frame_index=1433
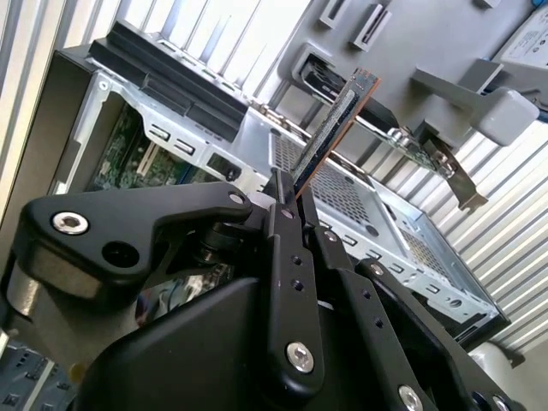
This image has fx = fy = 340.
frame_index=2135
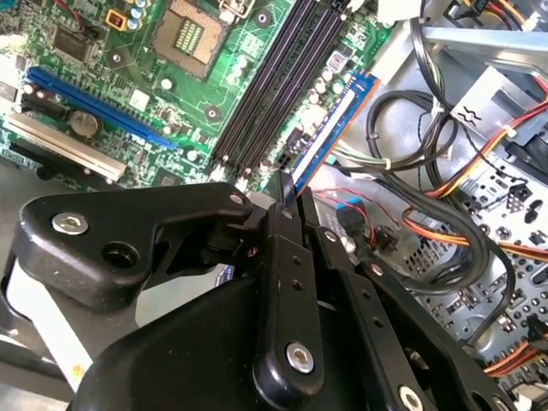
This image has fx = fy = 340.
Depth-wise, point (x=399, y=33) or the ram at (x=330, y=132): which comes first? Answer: The ram at (x=330, y=132)
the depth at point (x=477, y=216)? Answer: Roughly 28.6cm
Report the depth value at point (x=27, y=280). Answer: Roughly 6.7cm
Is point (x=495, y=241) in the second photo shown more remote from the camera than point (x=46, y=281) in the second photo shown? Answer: Yep
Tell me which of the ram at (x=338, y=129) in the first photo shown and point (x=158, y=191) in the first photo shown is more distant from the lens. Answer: The ram at (x=338, y=129) in the first photo shown
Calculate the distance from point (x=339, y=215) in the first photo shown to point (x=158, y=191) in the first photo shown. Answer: Roughly 15.6cm
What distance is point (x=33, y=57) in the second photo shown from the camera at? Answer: Roughly 23.7cm
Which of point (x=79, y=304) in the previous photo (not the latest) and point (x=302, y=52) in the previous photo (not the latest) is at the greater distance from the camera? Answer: Point (x=302, y=52) in the previous photo (not the latest)
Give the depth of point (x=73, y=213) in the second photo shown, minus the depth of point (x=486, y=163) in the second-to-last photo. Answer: -31.1cm
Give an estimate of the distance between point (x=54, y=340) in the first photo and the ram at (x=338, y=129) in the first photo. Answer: Roughly 11.0cm
